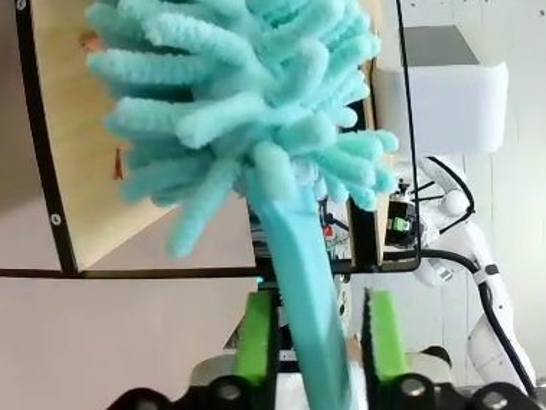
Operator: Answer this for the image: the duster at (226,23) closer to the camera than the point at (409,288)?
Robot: Yes.
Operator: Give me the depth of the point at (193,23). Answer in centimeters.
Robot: 9.3 centimeters.
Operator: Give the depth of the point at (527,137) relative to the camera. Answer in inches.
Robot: 128.9 inches.
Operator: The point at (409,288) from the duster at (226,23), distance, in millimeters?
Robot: 3869 millimeters.
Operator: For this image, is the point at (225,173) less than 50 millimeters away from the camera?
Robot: No.
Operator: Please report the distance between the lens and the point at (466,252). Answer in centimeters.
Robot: 109.3 centimeters.
